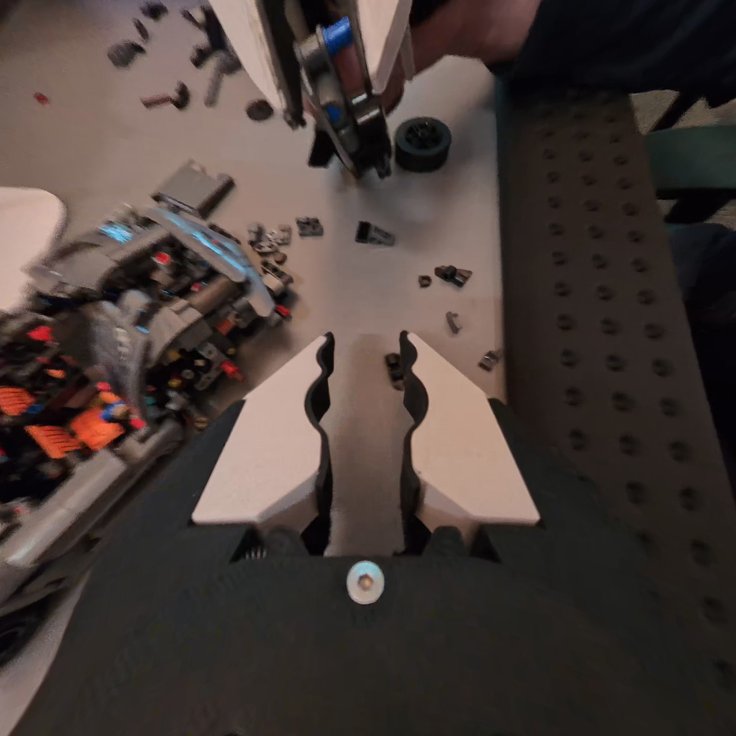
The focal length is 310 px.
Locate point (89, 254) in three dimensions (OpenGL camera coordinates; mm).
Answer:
(-148, 61, -164)

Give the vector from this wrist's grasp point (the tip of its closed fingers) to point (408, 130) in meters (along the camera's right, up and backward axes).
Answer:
(0.031, 0.167, -0.085)

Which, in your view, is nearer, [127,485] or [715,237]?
[127,485]

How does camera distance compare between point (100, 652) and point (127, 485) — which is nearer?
point (100, 652)

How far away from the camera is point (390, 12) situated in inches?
2.65

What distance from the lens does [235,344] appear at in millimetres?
199

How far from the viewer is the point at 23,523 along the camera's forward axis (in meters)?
0.123

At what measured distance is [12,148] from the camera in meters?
0.261

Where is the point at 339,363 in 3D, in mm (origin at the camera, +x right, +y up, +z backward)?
(-18, 3, -193)

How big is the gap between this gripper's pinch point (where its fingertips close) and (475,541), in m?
0.104

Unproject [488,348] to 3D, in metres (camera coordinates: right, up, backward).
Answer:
(0.076, 0.012, -0.193)

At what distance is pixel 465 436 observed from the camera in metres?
0.081

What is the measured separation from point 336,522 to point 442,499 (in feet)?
0.386

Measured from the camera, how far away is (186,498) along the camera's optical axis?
66 millimetres

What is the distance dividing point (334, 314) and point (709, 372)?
276mm

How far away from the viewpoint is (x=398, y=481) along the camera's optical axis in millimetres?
170

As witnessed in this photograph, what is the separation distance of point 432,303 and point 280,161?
173mm

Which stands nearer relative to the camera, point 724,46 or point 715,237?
point 724,46

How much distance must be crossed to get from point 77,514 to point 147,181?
245mm

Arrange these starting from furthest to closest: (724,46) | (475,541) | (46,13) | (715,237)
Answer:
(46,13) → (715,237) → (724,46) → (475,541)

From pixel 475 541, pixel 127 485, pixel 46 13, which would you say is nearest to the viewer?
pixel 475 541

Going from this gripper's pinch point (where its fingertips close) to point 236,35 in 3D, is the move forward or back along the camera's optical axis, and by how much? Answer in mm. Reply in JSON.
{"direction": "back", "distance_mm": 74}

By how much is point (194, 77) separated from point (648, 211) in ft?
1.265

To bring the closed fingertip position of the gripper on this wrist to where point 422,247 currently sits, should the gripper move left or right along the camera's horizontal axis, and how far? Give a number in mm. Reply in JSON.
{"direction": "right", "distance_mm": 38}

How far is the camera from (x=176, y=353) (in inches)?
6.08

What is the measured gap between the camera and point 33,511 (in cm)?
12.5
